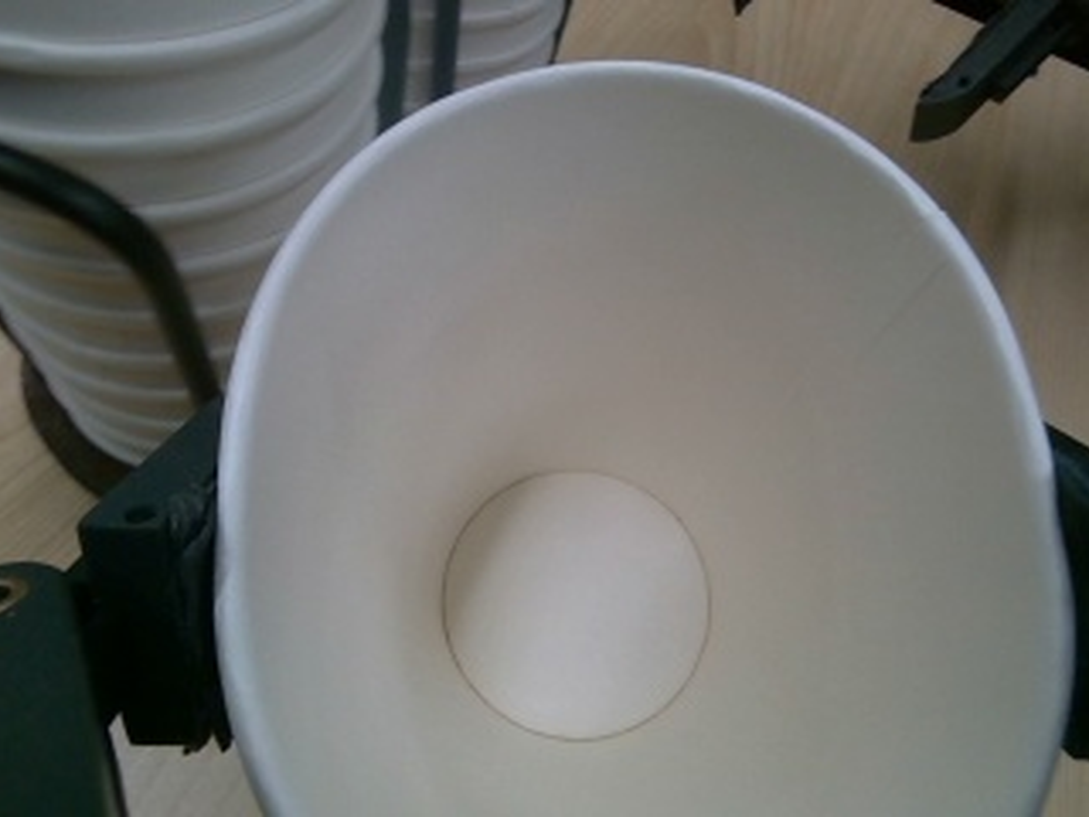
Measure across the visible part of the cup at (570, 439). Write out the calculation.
Actual span ≈ 8.3 cm
Opposite edges: (226, 439), (1043, 439)
Apparent span = 1043 - 226 = 817 px
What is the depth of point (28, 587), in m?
0.06
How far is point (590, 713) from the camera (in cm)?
14.3
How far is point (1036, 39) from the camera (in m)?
0.20
